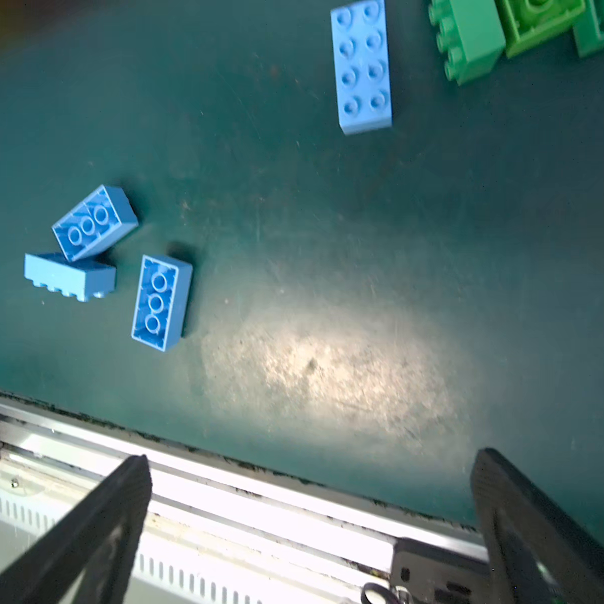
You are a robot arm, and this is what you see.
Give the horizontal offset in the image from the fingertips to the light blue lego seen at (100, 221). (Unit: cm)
left 15.2 centimeters
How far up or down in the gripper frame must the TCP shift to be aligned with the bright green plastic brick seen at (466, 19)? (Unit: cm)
up 12.2 centimeters
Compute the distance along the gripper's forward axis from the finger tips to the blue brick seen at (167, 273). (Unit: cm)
17.3 centimeters
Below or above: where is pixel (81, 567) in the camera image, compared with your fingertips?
below
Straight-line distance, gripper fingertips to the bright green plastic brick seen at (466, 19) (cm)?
21.4 centimeters
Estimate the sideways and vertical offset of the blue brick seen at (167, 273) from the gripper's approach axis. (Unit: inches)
left 3.8 inches; down 0.9 inches
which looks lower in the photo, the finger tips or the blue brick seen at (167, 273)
the finger tips
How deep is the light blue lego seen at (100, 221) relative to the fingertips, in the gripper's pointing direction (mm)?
199 millimeters
